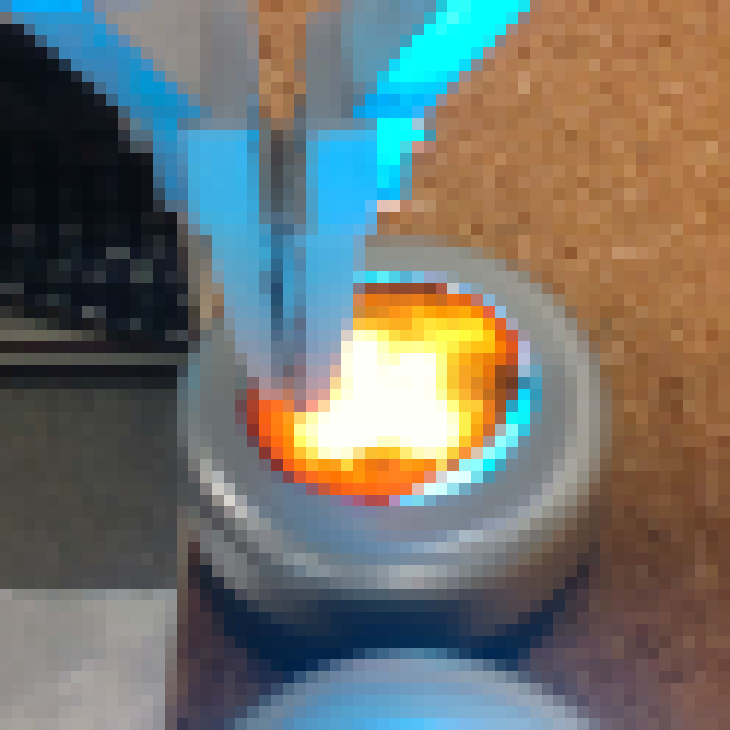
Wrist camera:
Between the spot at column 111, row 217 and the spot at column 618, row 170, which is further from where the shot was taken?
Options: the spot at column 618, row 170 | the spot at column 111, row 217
the spot at column 111, row 217
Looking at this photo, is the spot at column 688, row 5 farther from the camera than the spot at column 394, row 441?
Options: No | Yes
Yes
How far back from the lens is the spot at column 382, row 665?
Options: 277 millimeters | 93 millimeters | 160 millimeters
160 millimeters
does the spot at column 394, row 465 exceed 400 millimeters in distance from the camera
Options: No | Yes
No
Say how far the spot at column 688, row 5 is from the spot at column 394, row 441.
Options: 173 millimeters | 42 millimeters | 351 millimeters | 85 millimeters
173 millimeters
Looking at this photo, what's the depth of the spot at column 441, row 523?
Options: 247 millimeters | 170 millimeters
170 millimeters
